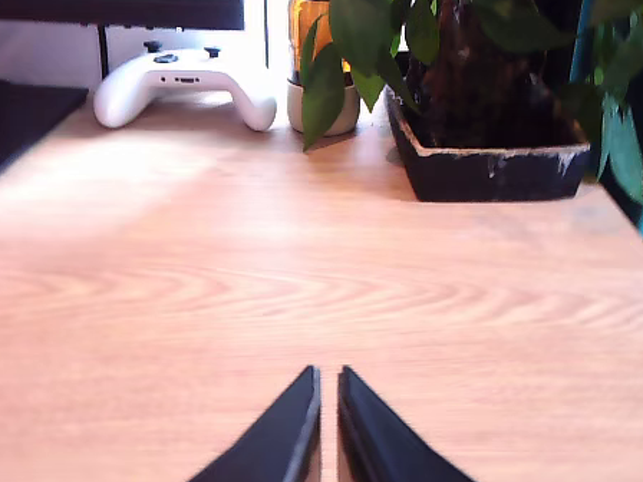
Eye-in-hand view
Say which is nearer to the lens: the spot at (210, 379) or the spot at (139, 289).
Answer:
the spot at (210, 379)
Say which is nearer to the lens: the spot at (246, 357) or the spot at (495, 279).
Answer:
the spot at (246, 357)
Say which is nearer to the lens: the spot at (378, 241) or the spot at (76, 313).
Answer:
the spot at (76, 313)
So is the spot at (109, 286) further from the camera than 70cm, would you say?
Answer:
no
Give an estimate of the distance between the spot at (109, 286) and the spot at (210, 379). A rough figure will do.
Answer:
10cm
Judging from the image, how far is the spot at (139, 289) from the spot at (76, 313)? A rough figure will do.
Answer:
4cm
